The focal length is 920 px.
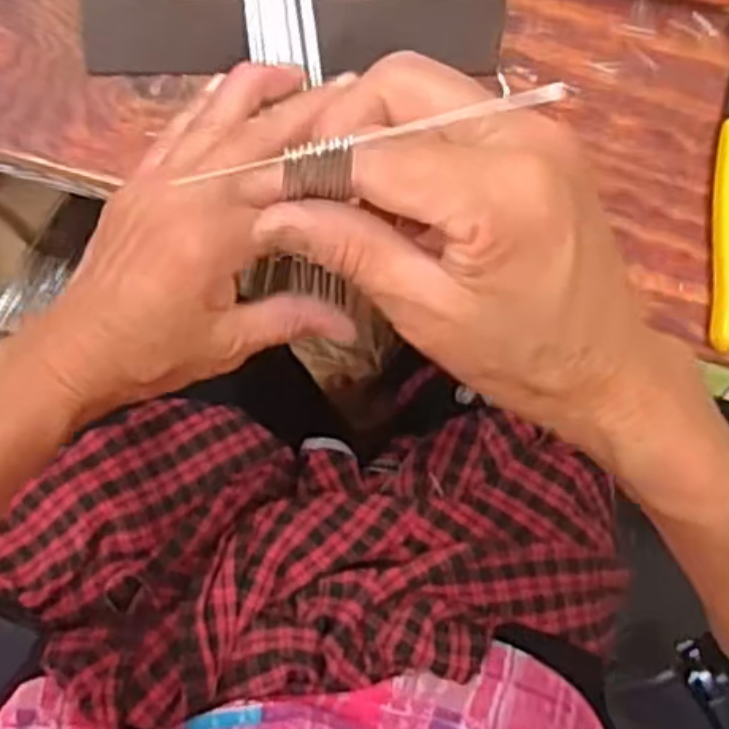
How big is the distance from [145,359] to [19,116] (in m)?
0.150

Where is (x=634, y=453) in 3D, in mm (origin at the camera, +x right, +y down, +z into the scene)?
(83, 27, 291)

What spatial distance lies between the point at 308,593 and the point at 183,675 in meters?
0.088

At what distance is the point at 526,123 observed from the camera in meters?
0.272

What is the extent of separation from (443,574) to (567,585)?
0.082 metres

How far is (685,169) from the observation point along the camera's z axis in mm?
444

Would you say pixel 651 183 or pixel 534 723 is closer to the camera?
pixel 651 183

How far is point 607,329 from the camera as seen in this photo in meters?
0.285

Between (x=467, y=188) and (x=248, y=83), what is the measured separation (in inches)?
6.62

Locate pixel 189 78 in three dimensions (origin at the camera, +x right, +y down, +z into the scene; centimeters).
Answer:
(-8.4, -13.7, 43.2)

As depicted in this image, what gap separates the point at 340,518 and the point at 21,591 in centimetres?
20.0

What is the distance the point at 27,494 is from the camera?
21.49 inches

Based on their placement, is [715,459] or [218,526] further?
[218,526]

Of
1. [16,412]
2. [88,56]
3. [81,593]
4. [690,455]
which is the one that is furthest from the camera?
[81,593]

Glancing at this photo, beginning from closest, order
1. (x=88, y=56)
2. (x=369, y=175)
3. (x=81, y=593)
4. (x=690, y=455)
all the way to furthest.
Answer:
(x=369, y=175)
(x=690, y=455)
(x=88, y=56)
(x=81, y=593)

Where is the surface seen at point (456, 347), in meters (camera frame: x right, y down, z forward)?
(0.027, -0.005, 0.277)

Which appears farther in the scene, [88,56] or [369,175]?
[88,56]

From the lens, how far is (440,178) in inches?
10.29

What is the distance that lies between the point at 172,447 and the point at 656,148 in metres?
0.333

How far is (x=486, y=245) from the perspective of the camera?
10.23 inches

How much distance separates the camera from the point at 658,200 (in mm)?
439

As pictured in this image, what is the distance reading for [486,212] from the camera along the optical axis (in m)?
0.257

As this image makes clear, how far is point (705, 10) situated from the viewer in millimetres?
452
